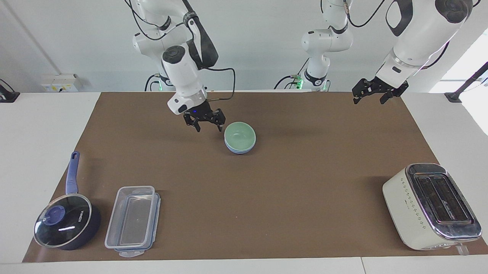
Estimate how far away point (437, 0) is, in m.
0.482
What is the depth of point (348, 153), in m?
1.034
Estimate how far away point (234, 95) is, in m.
1.238
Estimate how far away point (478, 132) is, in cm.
113.8
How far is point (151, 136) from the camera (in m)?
1.072
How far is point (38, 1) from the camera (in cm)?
141.4
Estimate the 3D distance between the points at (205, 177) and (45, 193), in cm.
61.0
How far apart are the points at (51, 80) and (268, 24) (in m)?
1.732
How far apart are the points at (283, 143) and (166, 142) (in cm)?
52.9
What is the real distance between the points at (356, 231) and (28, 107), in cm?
157.4
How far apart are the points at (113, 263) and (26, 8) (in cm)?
165.2
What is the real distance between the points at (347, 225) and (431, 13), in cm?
68.9
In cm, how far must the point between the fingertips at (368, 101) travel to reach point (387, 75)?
20.7
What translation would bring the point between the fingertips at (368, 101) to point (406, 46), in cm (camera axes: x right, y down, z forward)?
-3.0, -9.7, -23.0
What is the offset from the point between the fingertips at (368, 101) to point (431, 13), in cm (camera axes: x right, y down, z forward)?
-2.3, -14.0, -29.4
